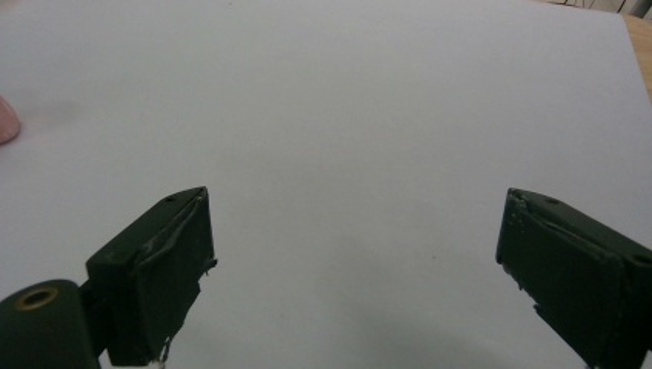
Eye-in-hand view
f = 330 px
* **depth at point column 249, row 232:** 6 in
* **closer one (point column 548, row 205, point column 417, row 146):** point column 548, row 205
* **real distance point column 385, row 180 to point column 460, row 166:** 2 in
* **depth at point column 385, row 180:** 7 in
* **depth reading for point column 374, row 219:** 7 in
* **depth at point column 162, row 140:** 8 in
